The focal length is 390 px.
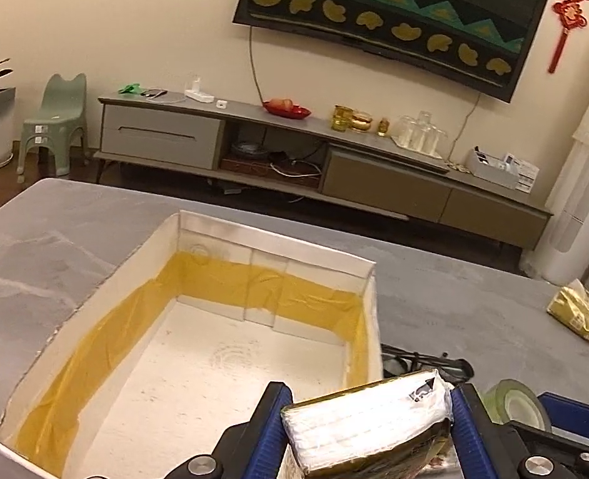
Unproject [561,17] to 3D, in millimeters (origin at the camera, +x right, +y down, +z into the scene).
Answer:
(1353, -1304, 1480)

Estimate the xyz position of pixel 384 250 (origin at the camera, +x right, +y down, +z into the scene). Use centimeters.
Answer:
(16.9, 2.0, 70.8)

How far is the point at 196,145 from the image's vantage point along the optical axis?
1667 mm

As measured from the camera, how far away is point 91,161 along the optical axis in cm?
194.6

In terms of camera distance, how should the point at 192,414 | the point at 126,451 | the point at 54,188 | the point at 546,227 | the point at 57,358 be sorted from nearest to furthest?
1. the point at 57,358
2. the point at 126,451
3. the point at 192,414
4. the point at 54,188
5. the point at 546,227

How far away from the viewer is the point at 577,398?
418mm

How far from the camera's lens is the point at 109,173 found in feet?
6.309

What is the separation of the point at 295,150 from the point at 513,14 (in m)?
1.326

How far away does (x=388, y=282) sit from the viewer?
60.6 centimetres

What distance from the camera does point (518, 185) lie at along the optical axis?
183.0 centimetres

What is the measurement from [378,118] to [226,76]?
2.648 ft

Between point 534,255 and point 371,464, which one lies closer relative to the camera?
point 371,464

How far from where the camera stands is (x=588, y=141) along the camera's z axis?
1.484 m

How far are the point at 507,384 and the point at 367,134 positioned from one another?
1768mm

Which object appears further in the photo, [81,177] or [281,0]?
[81,177]

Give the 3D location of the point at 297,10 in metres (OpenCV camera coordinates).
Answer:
(-0.036, -1.065, 1.568)

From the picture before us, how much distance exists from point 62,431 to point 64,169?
74.28 inches

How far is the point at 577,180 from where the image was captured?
1.557 metres

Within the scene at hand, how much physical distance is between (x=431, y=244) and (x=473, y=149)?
59.7 centimetres

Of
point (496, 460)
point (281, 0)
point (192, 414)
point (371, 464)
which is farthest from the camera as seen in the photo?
point (281, 0)

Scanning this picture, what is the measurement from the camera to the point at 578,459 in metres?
0.105
